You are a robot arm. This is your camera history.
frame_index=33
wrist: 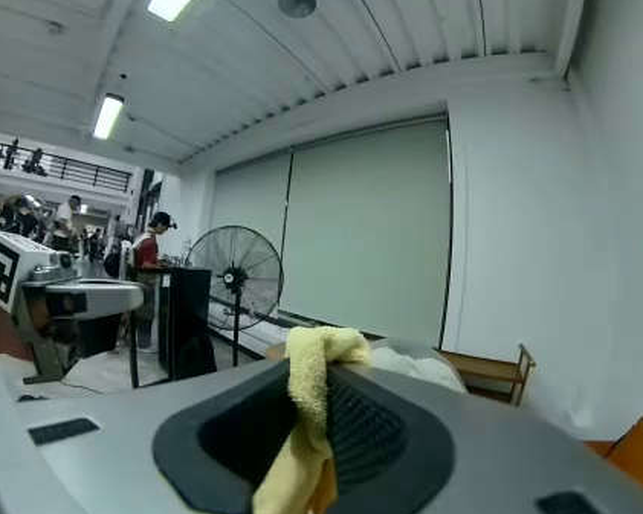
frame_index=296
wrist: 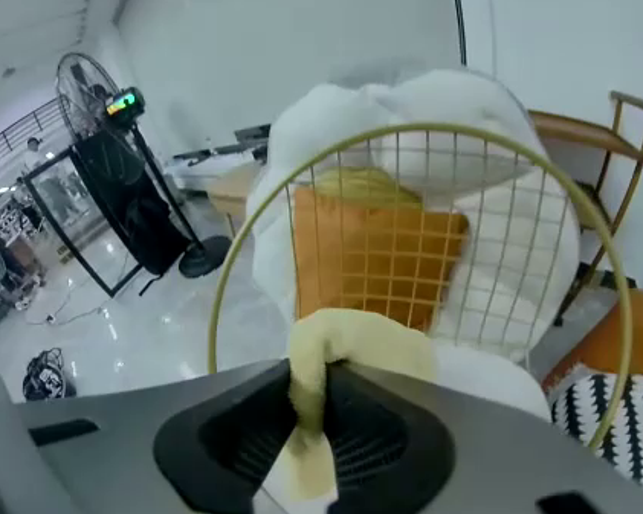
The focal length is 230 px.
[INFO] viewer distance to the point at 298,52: 1.02m
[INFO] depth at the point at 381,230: 0.48m
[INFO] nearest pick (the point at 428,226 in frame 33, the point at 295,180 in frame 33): the point at 428,226 in frame 33
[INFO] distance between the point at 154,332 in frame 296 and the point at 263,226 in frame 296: 1.03m
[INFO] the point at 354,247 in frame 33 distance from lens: 2.10m
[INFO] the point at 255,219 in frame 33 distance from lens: 2.90m
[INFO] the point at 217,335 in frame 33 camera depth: 3.00m
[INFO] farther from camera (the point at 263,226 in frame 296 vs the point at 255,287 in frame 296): the point at 255,287 in frame 296
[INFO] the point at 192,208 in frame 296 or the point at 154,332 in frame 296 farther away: the point at 192,208 in frame 296
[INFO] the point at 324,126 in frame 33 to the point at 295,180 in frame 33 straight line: 0.71m
